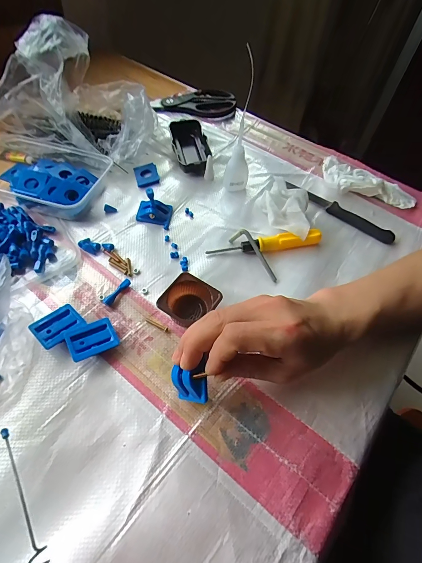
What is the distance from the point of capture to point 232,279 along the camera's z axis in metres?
0.369

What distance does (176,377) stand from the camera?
0.874ft

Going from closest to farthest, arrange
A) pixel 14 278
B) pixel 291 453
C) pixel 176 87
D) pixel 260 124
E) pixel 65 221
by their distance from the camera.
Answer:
pixel 291 453
pixel 14 278
pixel 65 221
pixel 260 124
pixel 176 87

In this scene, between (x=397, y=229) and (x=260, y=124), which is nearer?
(x=397, y=229)

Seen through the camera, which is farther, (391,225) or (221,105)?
(221,105)

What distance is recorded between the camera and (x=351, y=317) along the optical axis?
27.3 cm

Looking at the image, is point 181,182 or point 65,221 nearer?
point 65,221

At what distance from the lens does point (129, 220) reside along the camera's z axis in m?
0.411

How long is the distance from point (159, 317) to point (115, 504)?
0.540ft

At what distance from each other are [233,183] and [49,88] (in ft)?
0.895

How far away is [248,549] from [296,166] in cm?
48.2

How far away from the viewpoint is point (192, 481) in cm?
25.0

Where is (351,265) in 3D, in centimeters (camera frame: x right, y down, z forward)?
(17.7, -2.0, 38.5)

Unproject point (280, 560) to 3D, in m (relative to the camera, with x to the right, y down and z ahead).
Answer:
(0.051, 0.205, 0.225)

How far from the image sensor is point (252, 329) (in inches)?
8.65

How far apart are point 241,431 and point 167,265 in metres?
0.201

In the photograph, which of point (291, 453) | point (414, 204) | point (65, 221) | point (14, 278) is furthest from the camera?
point (414, 204)

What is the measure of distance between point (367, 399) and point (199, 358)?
17.4cm

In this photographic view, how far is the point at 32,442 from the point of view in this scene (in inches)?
10.31

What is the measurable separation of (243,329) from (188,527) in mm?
157

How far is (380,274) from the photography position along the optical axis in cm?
31.0

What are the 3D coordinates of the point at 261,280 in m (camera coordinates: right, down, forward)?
(0.061, -0.001, 0.368)

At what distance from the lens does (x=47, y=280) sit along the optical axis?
0.356 meters
